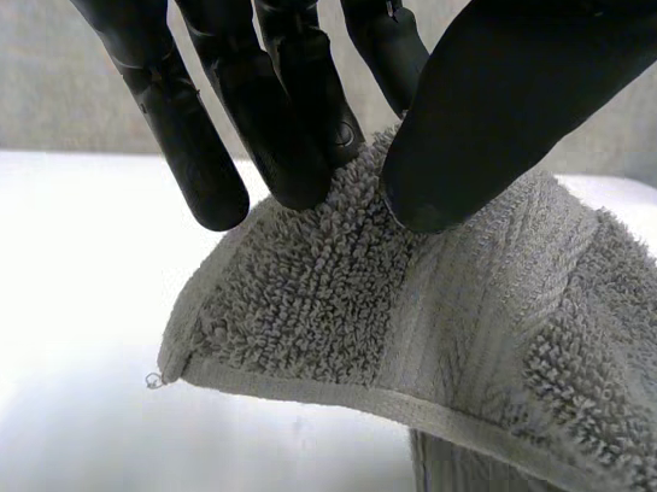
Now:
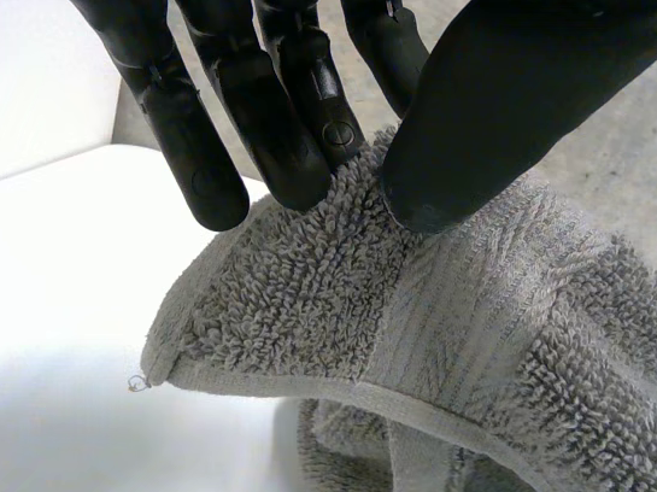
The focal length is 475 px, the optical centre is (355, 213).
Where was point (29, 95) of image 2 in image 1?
out of view
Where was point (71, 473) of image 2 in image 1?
out of view
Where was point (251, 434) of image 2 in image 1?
[75, 389]
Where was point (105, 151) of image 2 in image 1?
out of view
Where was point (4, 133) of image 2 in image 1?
out of view
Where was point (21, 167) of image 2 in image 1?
out of view
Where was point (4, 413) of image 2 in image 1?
out of view
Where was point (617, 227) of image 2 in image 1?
hidden
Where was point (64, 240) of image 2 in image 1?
out of view
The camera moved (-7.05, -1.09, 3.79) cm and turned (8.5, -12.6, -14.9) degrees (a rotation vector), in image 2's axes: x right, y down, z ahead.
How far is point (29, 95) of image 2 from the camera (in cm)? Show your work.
Same point in image 1: out of view, so can't triangulate
Estimated depth: about 45.2 cm
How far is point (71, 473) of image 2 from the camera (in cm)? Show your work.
Same point in image 1: out of view, so can't triangulate
Estimated depth: about 19.6 cm
